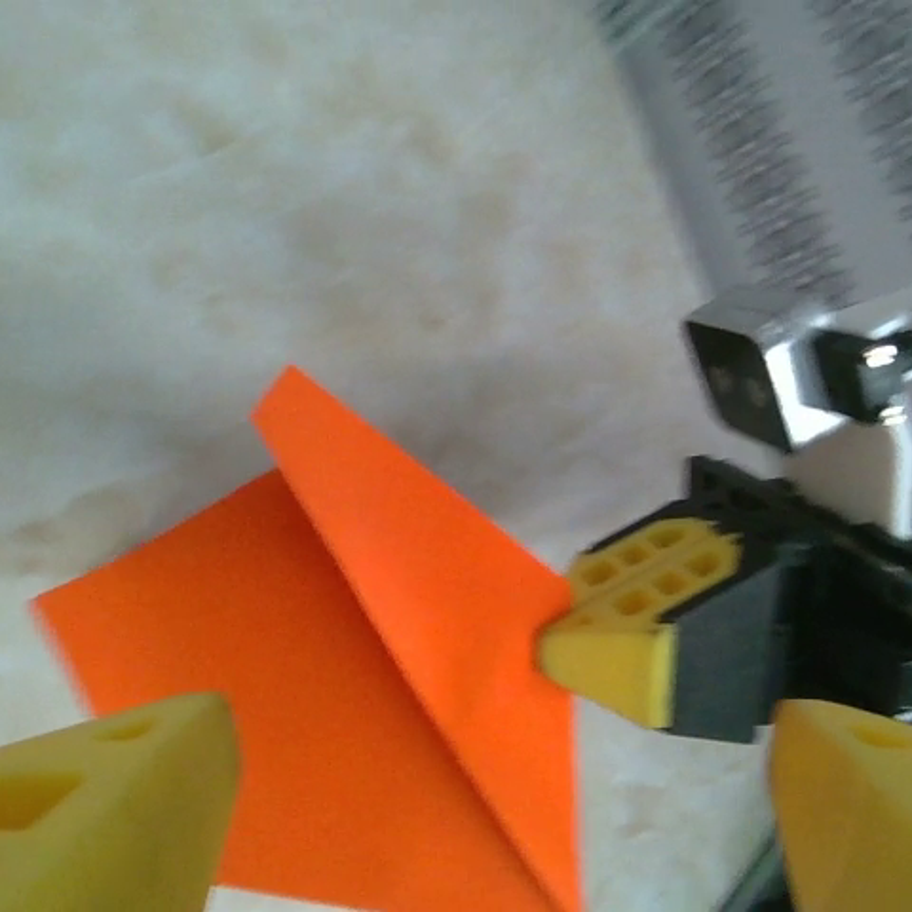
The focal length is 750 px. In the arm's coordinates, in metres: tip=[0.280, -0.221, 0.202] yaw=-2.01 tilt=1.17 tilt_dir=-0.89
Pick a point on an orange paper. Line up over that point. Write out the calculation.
Orange paper: at (354, 546)
Where the gripper would land: (15, 814)
Error right in the image ≈ 0.032 m
Error up in the image ≈ 0.060 m
Image right, in the arm's axes = (cos(yaw), sin(yaw)) = (cos(-2.01), sin(-2.01)) = (-0.425, -0.905)
Image up, in the arm's axes = (-sin(yaw), cos(yaw)) = (0.905, -0.425)
Move = error right × image right + error up × image up = 0.032 × (-0.425, -0.905) + 0.060 × (0.905, -0.425) = (0.041, -0.054) m
New position = tip + move = (0.280, -0.221) + (0.041, -0.054) = (0.321, -0.275) m
Distance to move = √(0.041² + (-0.054)²) = 0.068 m
Lined up already (within 0.02 m)? 0.068 ≥ 0.02, so no
